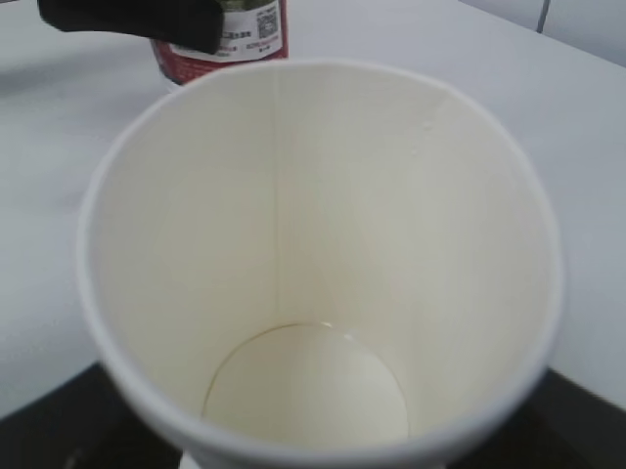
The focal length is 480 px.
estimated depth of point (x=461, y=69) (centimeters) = 42.4
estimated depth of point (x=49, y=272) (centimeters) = 25.8
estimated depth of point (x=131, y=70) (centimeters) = 45.9
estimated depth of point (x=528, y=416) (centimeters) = 6.6
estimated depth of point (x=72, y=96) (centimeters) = 42.2
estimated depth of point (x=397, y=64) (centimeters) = 43.9
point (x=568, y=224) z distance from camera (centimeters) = 26.4
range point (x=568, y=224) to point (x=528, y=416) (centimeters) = 22.7
